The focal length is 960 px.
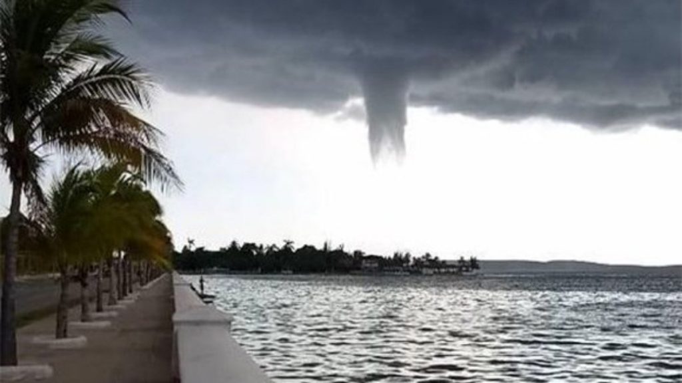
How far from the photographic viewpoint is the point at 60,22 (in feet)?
41.8

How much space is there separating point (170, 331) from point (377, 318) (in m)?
32.0

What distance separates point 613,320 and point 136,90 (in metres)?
49.0

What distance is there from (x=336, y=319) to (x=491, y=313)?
58.5ft

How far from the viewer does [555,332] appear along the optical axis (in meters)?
44.3

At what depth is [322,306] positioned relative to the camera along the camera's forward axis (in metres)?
65.2

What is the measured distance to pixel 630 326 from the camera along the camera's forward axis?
51.5 m

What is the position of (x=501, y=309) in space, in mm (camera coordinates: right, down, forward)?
(11604, 8529, 69312)

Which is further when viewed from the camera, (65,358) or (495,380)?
(495,380)

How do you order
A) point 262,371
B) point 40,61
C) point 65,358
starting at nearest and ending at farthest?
point 262,371 → point 40,61 → point 65,358

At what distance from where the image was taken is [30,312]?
102 feet

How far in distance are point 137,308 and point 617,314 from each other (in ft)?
137

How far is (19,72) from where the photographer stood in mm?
12500

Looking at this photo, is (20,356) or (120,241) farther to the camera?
(120,241)

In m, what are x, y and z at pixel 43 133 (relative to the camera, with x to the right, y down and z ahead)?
(-4.04, -0.79, 13.04)

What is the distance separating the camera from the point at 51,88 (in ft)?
42.3

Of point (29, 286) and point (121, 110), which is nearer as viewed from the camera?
point (121, 110)

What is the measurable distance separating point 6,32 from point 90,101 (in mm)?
1397

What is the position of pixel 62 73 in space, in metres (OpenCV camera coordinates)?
(-3.76, -1.59, 12.95)

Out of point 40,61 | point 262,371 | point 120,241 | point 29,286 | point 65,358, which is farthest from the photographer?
point 29,286

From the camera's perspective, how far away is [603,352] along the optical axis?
33.3m

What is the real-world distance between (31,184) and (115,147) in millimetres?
1681

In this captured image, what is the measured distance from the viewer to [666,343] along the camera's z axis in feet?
129
